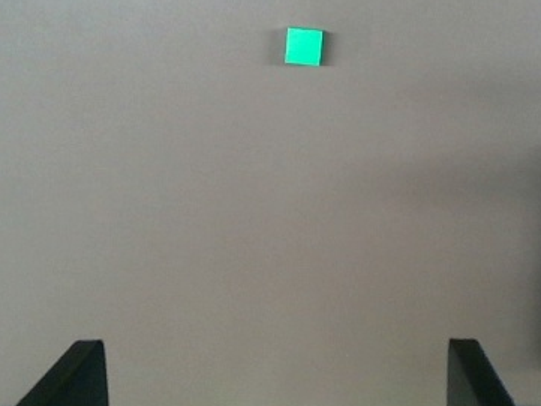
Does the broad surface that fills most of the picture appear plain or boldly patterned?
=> Plain, without bold patterning
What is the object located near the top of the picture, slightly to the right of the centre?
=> It is a small green cube.
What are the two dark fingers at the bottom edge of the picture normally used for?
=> Gripping and holding objects
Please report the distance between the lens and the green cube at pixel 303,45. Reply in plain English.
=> 57.9 cm, roughly.
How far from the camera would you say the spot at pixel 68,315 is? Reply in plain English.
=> Its depth is about 73.7 cm.
